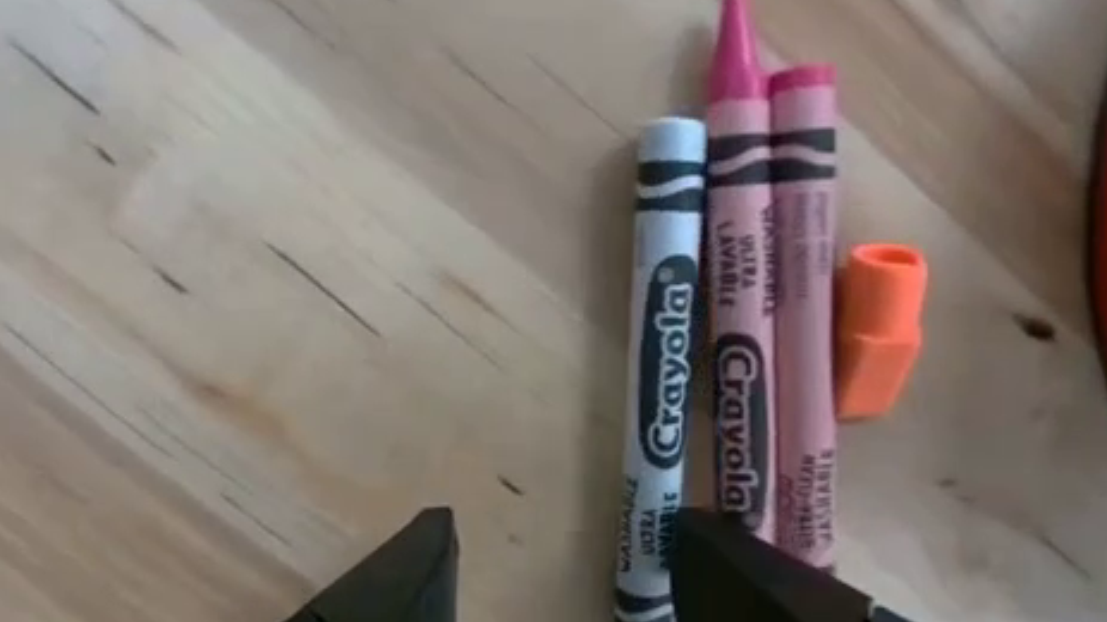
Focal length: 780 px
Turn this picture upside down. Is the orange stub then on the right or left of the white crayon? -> Left
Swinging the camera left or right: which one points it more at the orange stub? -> Right
